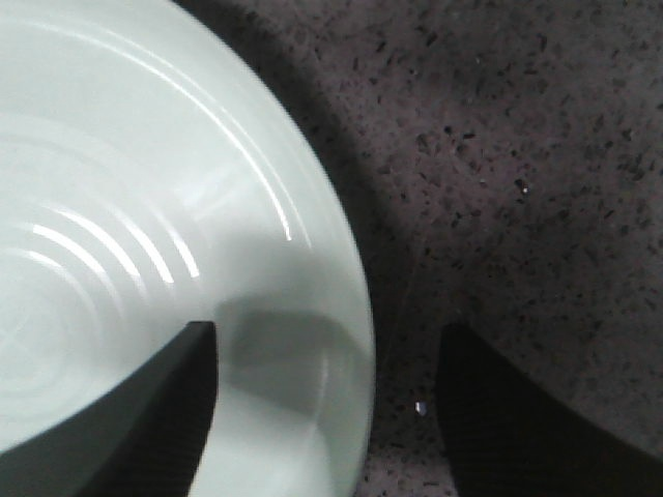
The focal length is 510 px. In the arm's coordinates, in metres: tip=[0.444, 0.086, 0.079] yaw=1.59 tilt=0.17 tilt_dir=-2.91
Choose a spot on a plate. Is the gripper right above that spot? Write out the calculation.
Plate: at (169, 201)
Going straight down, the gripper lands at: (331, 338)
Offset right in the picture: about -0.040 m
Offset up in the picture: about 0.035 m
Picture right, in the arm's axes = (cos(yaw), sin(yaw)) = (cos(1.59), sin(1.59)) = (-0.019, 1.000)
Picture up, in the arm's axes = (-sin(yaw), cos(yaw)) = (-1.000, -0.019)
Move = offset right * picture right + offset up * picture up = -0.040 * (-0.019, 1.000) + 0.035 * (-1.000, -0.019) = (-0.034, -0.041) m
Target = tip + move = (0.444, 0.086) + (-0.034, -0.041) = (0.410, 0.045) m
Length of the move = sqrt((-0.034)^2 + (-0.041)^2) = 0.053 m
Lined up (within 0.02 m)? 0.053 >= 0.02, so no
